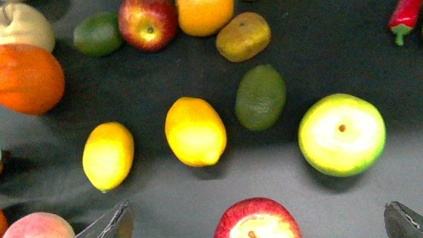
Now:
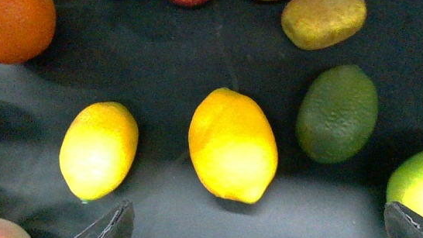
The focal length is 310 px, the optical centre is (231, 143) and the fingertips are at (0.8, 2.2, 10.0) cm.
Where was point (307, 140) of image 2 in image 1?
[242, 117]
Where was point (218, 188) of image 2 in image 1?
[188, 158]
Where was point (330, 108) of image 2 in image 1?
[250, 93]
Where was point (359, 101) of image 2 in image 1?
[268, 85]
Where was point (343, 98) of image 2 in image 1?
[257, 85]
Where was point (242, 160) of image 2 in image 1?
[199, 136]
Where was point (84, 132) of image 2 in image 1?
[96, 142]
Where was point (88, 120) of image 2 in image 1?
[97, 135]
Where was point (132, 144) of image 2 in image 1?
[130, 147]
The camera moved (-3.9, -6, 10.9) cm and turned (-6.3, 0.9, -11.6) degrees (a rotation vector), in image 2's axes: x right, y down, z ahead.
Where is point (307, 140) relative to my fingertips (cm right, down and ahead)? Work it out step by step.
In image 1: (242, 117)
Lens distortion: small
Without the rotation = (242, 117) rotated by (6.3, -0.9, 11.6) degrees = (246, 85)
Shift in x = 246 - 307 = -61 px
Pixels from centre = 246 - 231 = 15 px
Depth = (focal length * move right - pixels from centre * move ahead) / shift = (310 * (-3.9) - 15 * 10.9) / (-61) = (-1209 - 163.5) / (-61) = -1372.5 / (-61) = 22.5 cm
Right of the camera = (x - centre x) * depth / focal length = (307 - 231) * 22.5 / 310 = 5.5 cm
Down from the camera = (y - centre y) * depth / focal length = (140 - 143) * 22.5 / 310 = -0.2 cm
From the fingertips = (right, down, depth) - fingertips = (5.5, -0.2, 22.5) - (0.8, 2.2, 10.0) = (4.7, -2.4, 12.5) cm
Between the fingers? no
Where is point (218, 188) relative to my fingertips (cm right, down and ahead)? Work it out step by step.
In image 1: (188, 158)
Lens distortion: small
Without the rotation = (188, 158) rotated by (6.3, -0.9, 11.6) degrees = (184, 115)
Shift in y = 115 - 188 = -73 px
Pixels from centre = 115 - 143 = -28 px
Depth = (focal length * move down - pixels from centre * move ahead) / shift = (310 * (-6) - (-28) * 10.9) / (-73) = (-1860 - (-305.2)) / (-73) = -1554.8 / (-73) = 21.3 cm
Right of the camera = (x - centre x) * depth / focal length = (218 - 231) * 21.3 / 310 = -0.9 cm
Down from the camera = (y - centre y) * depth / focal length = (188 - 143) * 21.3 / 310 = 3.1 cm
From the fingertips = (right, down, depth) - fingertips = (-0.9, 3.1, 21.3) - (0.8, 2.2, 10.0) = (-1.7, 0.9, 11.3) cm
Between the fingers? no
